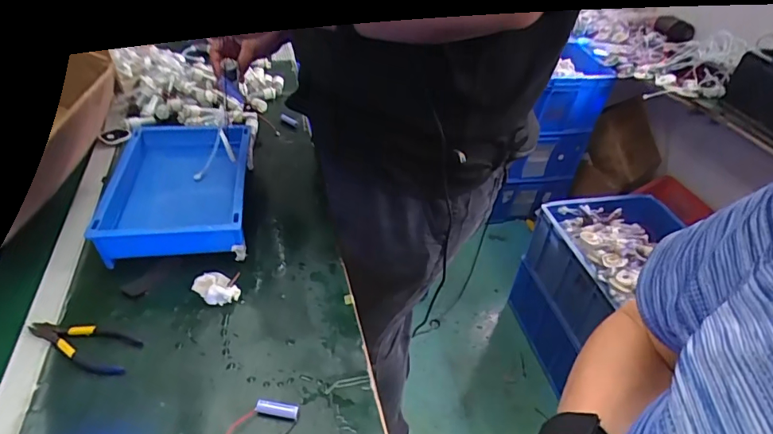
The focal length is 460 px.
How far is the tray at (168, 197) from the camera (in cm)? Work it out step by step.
Opposite edges: (85, 231), (243, 231)
True size across the line of sight: about 28.2 cm
Size in the image = 243 - 85 = 158 px
Distance from the camera = focal length * true size / size in the image = 460 * 28.2 / 158 = 82.1 cm
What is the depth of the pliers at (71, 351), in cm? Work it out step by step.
Opposite edges: (28, 326), (143, 345)
True size across the line of sight: about 15.7 cm
Size in the image = sqrt((143 - 28)^2 + (345 - 326)^2) = 117 px
Distance from the camera = focal length * true size / size in the image = 460 * 15.7 / 117 = 61.7 cm
